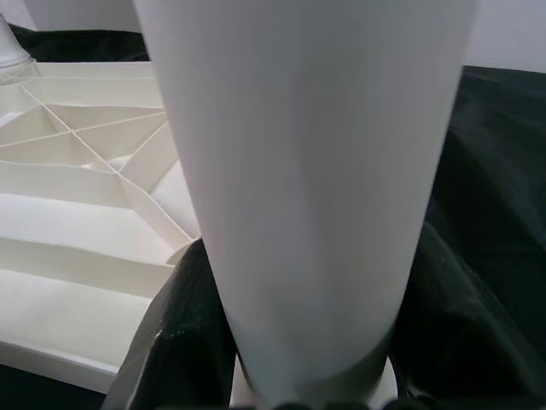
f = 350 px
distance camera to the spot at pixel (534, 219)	0.22 m.
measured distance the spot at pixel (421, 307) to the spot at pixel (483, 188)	0.22 m.
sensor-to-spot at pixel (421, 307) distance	0.06 m.
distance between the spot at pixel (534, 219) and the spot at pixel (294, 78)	0.24 m.
